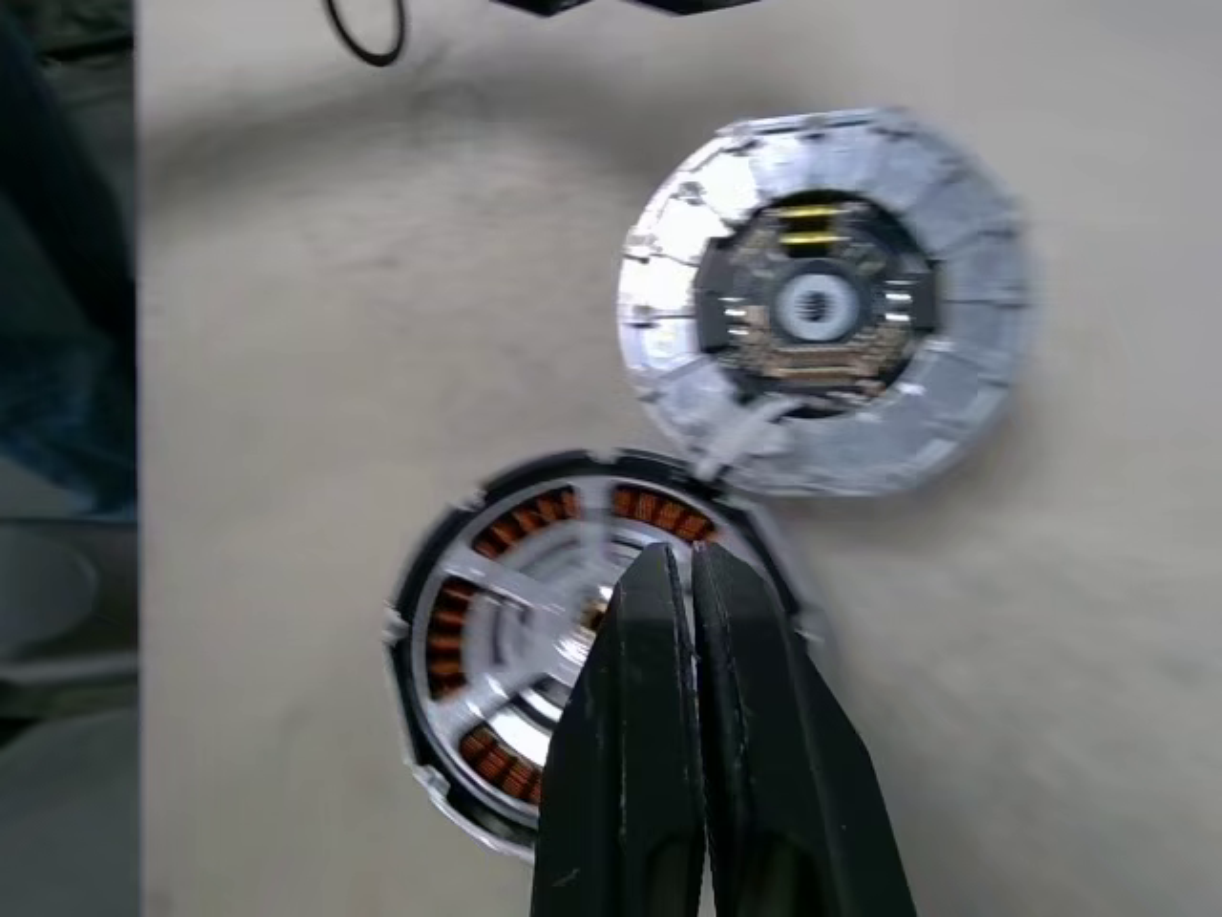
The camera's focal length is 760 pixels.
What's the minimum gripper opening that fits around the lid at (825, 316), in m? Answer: ~0.082 metres
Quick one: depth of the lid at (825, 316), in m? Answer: ~0.157 metres
